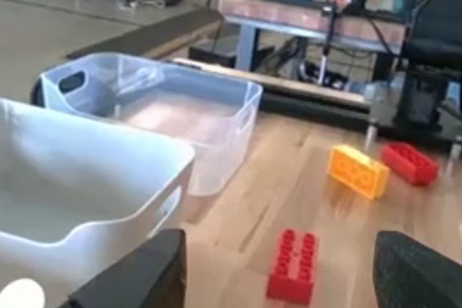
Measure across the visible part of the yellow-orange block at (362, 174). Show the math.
Actual span ~ 6.7 cm
Edge pixels: (330, 157), (385, 186)
Span in pixels = sqrt((385 - 330)**2 + (186 - 157)**2) = 62 px
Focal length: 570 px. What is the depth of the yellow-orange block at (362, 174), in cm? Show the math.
Depth = focal length * actual span / span in pixels = 570 * 6.7 / 62 = 61.6 cm
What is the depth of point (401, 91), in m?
0.742
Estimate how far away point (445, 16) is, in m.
0.645
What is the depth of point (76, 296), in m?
0.076
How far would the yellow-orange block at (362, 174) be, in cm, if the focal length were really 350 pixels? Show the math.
Depth = focal length * actual span / span in pixels = 350 * 6.7 / 62 = 37.8 cm
